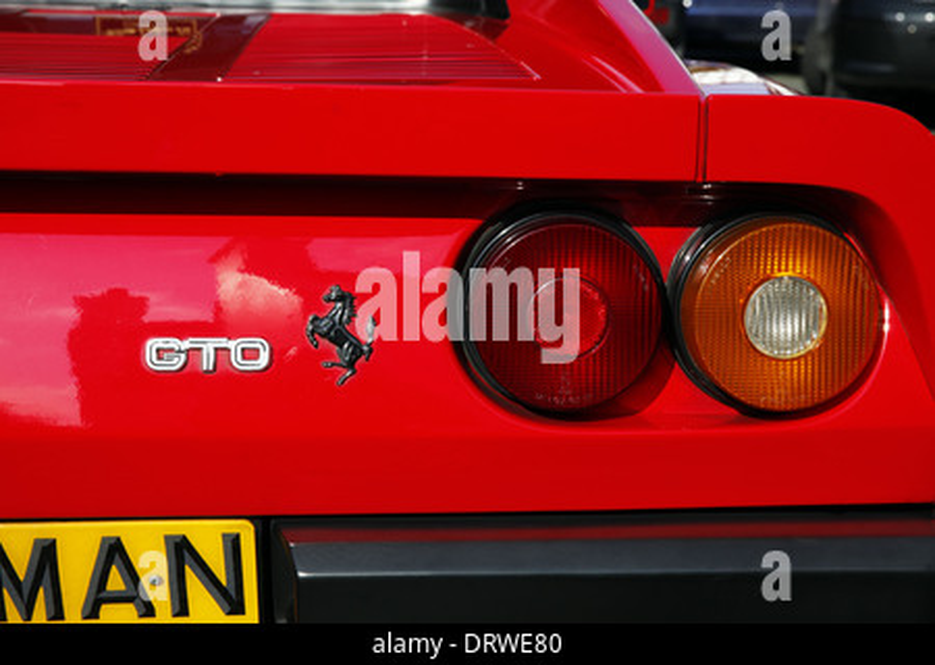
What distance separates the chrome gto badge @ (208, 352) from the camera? Maybe 131.4 centimetres.
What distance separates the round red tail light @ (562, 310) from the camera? Maybe 134.1 centimetres.
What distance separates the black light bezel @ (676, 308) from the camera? Maybe 135.1 centimetres.
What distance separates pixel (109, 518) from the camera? Maybe 133.9 centimetres.
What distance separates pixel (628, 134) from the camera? Maybe 127.8 centimetres.
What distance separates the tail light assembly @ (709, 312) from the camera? Maybe 134.5 centimetres.
